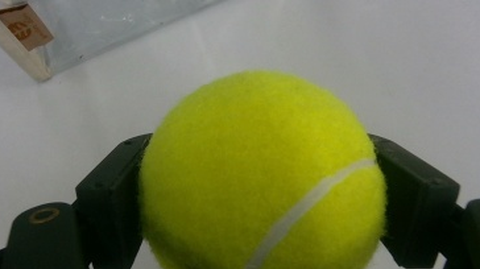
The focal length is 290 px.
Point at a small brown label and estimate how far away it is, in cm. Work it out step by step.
Location: (25, 24)
Edge pixels: (13, 34), (35, 16)
Apparent size = √((35 − 13)² + (34 − 16)²) = 28 px
Actual size ≈ 1.7 cm
Distance from the camera = focal length × actual size ÷ apparent size = 290 × 1.7 ÷ 28 = 17.6 cm
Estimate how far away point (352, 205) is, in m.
0.07
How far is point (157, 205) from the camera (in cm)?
7.4
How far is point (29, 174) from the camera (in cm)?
20.5
